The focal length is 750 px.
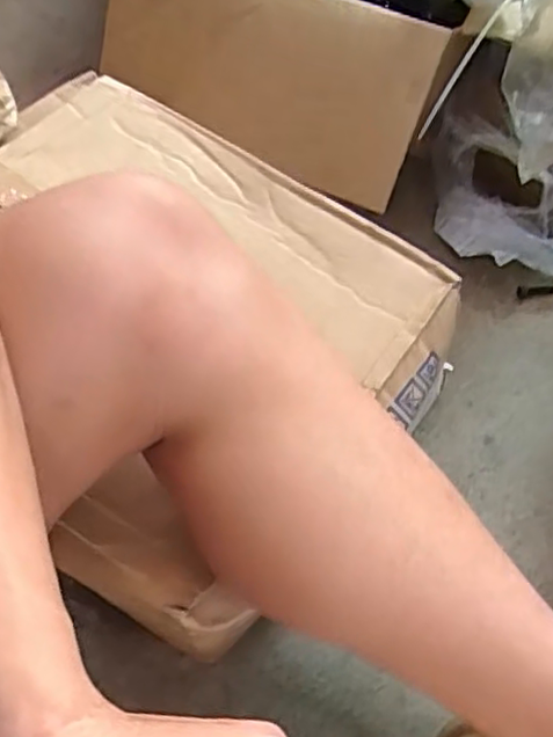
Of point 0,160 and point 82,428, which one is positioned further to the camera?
point 0,160

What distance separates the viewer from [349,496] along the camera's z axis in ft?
1.172

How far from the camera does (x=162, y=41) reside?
0.642 m

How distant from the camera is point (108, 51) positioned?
674 millimetres

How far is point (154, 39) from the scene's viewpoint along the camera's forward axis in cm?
64.4

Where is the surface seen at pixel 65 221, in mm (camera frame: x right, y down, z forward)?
(-88, -59, 325)

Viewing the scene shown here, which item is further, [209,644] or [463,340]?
[463,340]

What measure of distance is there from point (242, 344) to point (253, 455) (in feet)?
0.168

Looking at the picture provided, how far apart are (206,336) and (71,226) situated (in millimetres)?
72

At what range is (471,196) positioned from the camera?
0.616m

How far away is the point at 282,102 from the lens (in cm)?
61.6

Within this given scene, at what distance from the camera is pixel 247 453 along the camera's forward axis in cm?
34.6

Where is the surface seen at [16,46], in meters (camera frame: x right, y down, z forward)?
(-0.263, -0.321, 0.816)

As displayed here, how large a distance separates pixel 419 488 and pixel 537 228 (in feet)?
1.017

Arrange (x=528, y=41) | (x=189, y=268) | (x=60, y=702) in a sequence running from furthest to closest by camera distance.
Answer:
(x=528, y=41)
(x=189, y=268)
(x=60, y=702)

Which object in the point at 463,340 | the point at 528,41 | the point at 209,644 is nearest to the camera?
the point at 209,644

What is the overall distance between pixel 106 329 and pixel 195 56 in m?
0.383

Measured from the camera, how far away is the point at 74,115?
0.565m

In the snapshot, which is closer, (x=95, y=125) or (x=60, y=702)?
(x=60, y=702)

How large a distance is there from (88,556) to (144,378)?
0.431 ft

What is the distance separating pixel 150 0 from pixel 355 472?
1.477ft

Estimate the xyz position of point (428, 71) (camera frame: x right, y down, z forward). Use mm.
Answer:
(108, -207, 559)

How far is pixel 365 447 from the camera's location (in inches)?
14.49
